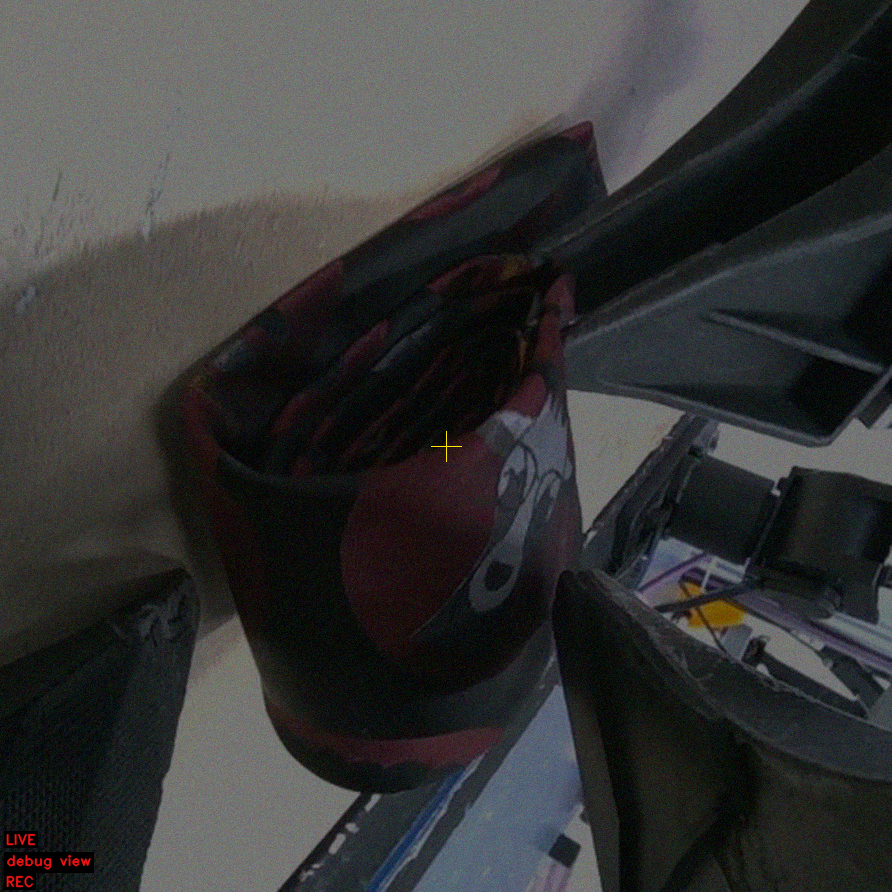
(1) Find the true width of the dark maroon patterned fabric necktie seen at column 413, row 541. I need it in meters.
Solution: ~0.064 m
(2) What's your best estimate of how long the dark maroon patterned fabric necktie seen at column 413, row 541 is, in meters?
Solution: ~0.107 m
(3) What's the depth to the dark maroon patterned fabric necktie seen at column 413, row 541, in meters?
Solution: ~0.119 m
